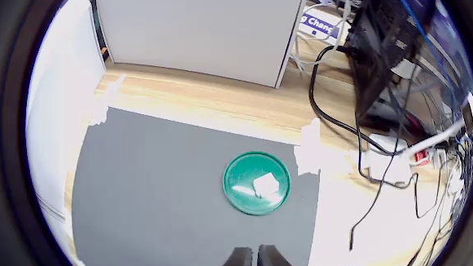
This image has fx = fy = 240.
Query: What width must the gripper clear to close on the lid at (241, 175)? Report lengths in cm. Roughly is fine.
Result: 9
Query: What's the range from the camera to the lid at (241, 175)? Report lengths in cm. Roughly is fine.
Result: 29
Query: In this picture, how far from the camera is the terminal at (266, 184)? Report lengths in cm. Roughly is fine.
Result: 29
